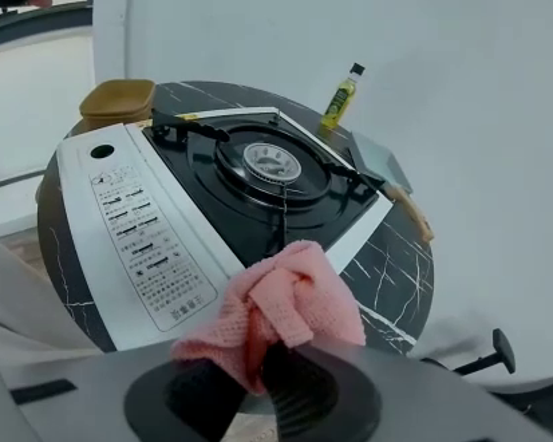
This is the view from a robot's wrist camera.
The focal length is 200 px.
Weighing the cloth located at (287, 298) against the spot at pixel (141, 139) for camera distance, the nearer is the cloth located at (287, 298).
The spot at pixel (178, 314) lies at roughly 9.8 centimeters from the camera.
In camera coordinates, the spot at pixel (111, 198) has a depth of 12.4 centimeters.
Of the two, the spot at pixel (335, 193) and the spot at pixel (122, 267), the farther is the spot at pixel (335, 193).
